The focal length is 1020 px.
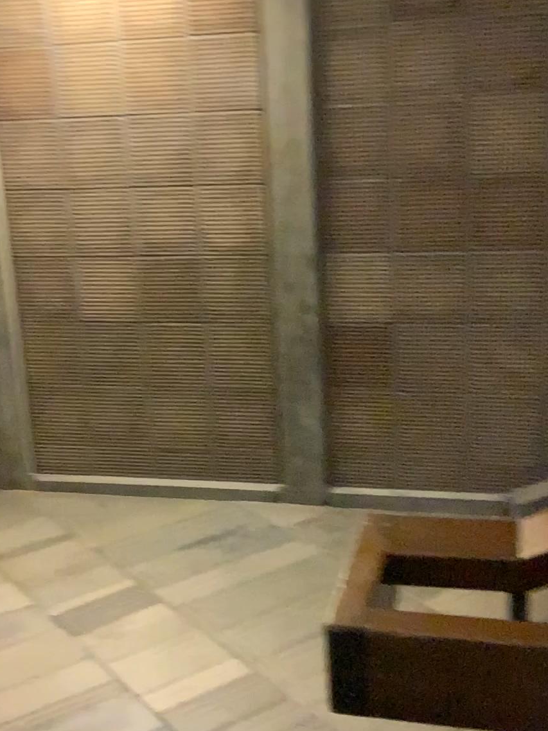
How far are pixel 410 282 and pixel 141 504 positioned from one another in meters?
1.34

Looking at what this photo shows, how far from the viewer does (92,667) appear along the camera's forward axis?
9.22 ft

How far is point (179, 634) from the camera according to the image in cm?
298

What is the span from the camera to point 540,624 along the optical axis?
1.13 metres

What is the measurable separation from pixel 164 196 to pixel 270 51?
64cm

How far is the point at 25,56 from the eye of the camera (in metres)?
3.68

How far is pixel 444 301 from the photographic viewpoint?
11.6ft

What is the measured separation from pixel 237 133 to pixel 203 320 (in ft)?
2.29

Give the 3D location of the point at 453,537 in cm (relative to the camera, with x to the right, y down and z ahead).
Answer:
(23, 22, 134)

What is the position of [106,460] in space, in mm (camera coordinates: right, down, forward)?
(-659, 376, 4041)

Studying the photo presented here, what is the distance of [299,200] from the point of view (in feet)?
11.7

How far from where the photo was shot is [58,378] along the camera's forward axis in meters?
4.01

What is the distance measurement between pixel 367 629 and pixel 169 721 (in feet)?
5.16

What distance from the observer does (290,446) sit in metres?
3.85

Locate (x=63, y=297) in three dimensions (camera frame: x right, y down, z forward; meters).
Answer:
(-0.81, -0.26, 3.91)

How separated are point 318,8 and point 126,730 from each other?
232cm

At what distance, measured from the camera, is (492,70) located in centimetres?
331
